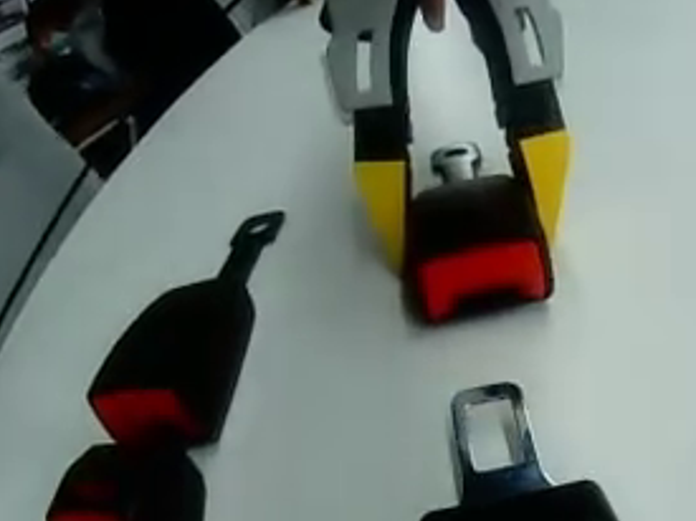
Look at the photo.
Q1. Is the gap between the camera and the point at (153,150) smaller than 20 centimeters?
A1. no

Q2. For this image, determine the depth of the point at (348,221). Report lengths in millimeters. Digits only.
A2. 289

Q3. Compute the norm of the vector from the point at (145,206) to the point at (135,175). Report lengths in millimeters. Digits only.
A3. 103

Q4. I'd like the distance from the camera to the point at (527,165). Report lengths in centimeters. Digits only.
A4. 20.5

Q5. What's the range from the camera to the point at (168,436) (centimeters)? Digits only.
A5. 17.8

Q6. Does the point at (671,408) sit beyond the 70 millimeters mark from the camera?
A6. yes

